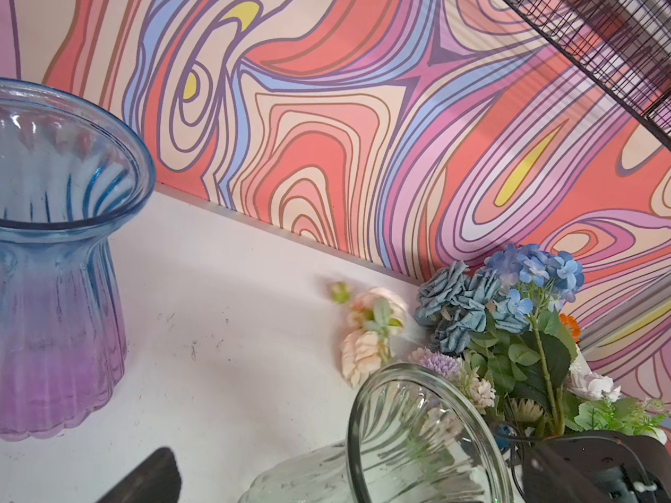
In the image, to point at the vase at pixel (6,158), up or down for the end effector?
1: up
2: down
1
Estimate depth: the cream bloom at pixel (360,346).
1: 188.2 cm
2: 45.4 cm
3: 92.5 cm
4: 383.1 cm
2
Which direction, left or right, aligns the end effector with the cream bloom at pixel (360,346)?
1: left
2: right
2
So how far away from us is the vase at pixel (6,158) in this picture?
1: 18.6 cm
2: 40.7 cm
1
How far sideways must you move the gripper to be aligned with the vase at pixel (6,158)?
1: right by 17.9 cm
2: left by 17.9 cm
2
